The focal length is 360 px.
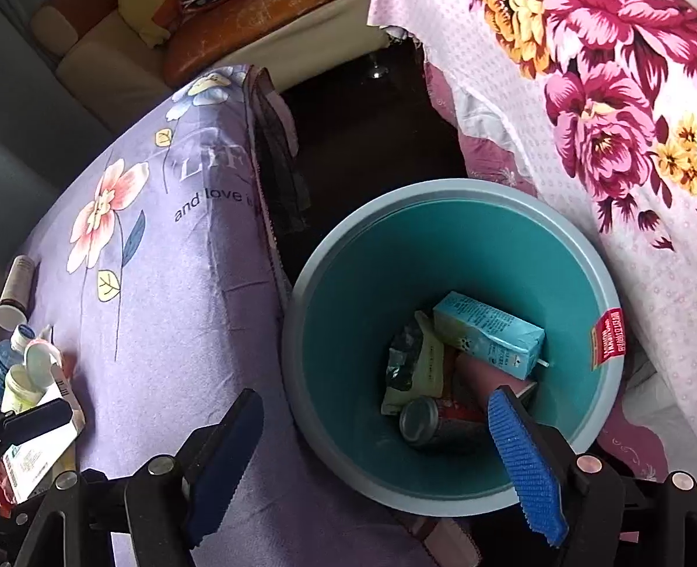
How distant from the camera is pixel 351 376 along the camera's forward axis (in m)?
0.332

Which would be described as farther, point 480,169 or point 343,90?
point 343,90

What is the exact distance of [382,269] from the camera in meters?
0.323

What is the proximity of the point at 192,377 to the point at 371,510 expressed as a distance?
14.2 cm

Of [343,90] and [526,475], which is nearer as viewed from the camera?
[526,475]

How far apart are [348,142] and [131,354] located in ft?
3.040

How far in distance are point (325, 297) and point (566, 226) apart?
0.622 feet

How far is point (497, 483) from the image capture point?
0.604ft

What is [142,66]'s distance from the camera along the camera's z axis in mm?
750

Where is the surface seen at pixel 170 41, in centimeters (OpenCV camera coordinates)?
(-61.4, -81.5, 89.6)

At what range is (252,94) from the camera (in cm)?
42.9

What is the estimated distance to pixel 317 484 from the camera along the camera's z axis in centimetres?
19.9

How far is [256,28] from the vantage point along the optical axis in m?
0.756

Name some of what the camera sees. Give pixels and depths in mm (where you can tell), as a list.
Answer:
- red label [609,342]: 178 mm
- teal bin [336,332]: 308 mm
- dark can [429,424]: 305 mm
- light blue carton [490,336]: 343 mm
- small brown bottle [15,292]

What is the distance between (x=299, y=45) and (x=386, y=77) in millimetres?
360

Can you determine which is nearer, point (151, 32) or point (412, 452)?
point (412, 452)

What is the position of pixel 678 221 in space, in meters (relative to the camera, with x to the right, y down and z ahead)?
(0.208, -0.044, 0.153)

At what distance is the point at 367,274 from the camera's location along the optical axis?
316 millimetres
